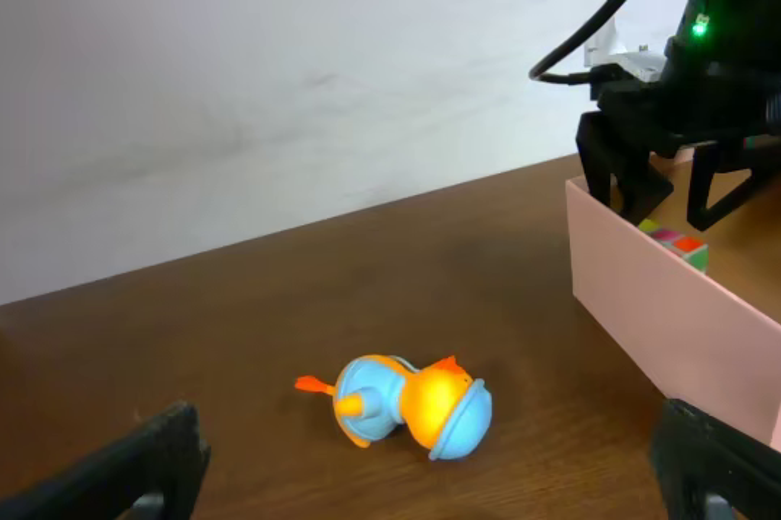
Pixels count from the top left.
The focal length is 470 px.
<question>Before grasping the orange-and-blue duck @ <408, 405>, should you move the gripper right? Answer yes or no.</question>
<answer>No.</answer>
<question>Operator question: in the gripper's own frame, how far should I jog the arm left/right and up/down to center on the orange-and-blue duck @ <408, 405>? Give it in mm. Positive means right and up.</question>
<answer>(-14, -121)</answer>
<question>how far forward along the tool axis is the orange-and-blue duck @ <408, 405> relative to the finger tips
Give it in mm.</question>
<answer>136</answer>
